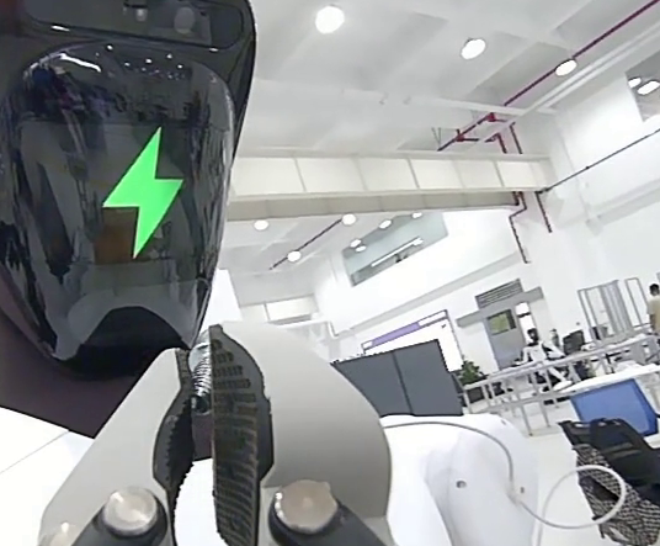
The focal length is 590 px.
The distance between the camera and the spot at (289, 134) comes out to 5.42m.
The distance between the camera and the spot at (618, 213) comes out to 5.98m.
The distance between the camera and the spot at (469, 259) comes out to 6.31m.
The distance between the camera and the spot at (536, 253) comes out to 6.41m.
